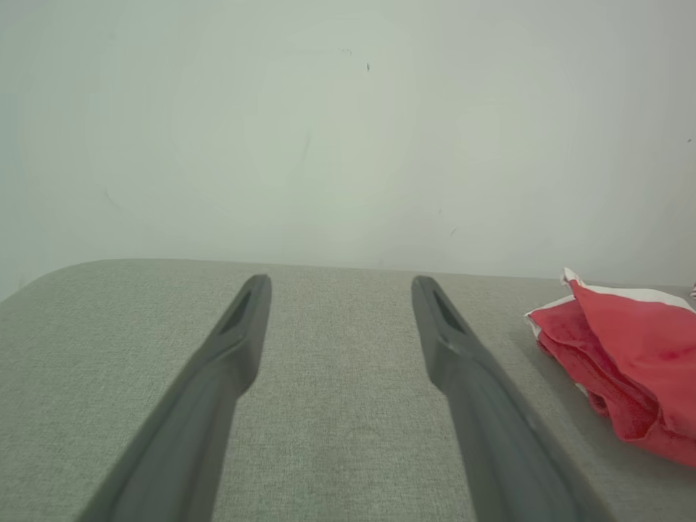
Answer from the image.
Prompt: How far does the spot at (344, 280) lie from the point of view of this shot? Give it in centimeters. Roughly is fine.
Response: 42 cm

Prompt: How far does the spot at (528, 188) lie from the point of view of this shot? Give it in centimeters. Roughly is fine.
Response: 62 cm

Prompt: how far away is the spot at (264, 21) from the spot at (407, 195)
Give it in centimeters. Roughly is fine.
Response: 33 cm

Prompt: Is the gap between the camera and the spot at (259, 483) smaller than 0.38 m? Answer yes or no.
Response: yes

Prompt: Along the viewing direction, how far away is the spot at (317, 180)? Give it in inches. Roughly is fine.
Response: 23 in

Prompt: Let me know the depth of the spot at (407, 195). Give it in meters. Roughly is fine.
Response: 0.61 m

